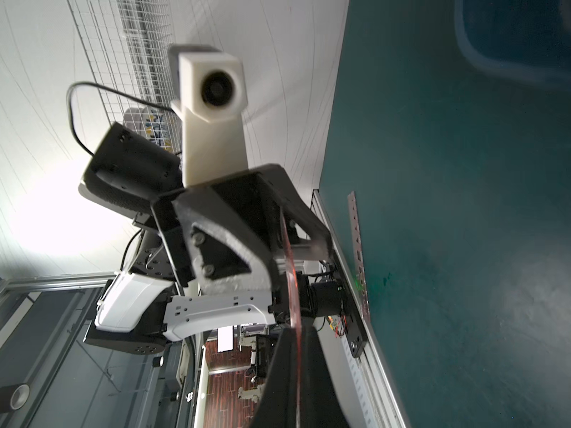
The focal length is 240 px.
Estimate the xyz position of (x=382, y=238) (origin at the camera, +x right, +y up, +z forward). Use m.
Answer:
(0.134, -0.031, 0.332)

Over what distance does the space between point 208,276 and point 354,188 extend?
12.94 inches

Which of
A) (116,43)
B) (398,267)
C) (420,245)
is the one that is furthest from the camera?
(116,43)

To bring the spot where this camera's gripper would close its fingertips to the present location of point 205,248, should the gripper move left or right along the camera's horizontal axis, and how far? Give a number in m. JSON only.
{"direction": "left", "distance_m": 0.053}

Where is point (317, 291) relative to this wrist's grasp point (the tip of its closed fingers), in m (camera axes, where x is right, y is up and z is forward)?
(0.057, -0.093, 0.380)

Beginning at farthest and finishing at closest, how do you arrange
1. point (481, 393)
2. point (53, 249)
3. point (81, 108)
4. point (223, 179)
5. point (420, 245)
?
1. point (53, 249)
2. point (81, 108)
3. point (420, 245)
4. point (481, 393)
5. point (223, 179)

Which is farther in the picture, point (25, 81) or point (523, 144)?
point (25, 81)

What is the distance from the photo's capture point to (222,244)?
147mm

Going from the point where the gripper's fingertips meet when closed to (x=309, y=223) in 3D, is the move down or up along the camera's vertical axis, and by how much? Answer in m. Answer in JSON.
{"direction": "up", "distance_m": 0.045}

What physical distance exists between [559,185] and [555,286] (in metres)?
0.059

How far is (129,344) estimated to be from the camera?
38.1 cm

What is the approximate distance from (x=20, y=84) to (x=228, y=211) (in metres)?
0.623

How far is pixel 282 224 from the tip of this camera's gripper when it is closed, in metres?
0.068

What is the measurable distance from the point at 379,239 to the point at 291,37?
0.394m

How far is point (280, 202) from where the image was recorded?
149 millimetres

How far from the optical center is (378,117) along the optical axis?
0.340 m

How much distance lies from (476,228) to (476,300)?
0.055 m

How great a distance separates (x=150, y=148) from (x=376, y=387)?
1.337ft

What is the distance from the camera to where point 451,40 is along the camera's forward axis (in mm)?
223

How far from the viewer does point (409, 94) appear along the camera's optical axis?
0.907 ft

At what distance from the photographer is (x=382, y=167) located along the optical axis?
331 millimetres

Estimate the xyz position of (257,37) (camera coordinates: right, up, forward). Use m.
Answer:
(-0.053, 0.317, 0.458)

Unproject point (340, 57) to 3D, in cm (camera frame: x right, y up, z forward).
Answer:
(11.0, 29.0, 47.2)

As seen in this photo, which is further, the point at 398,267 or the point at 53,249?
the point at 53,249

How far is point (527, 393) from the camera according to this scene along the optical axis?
0.540 feet

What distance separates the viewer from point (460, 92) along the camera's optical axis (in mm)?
213
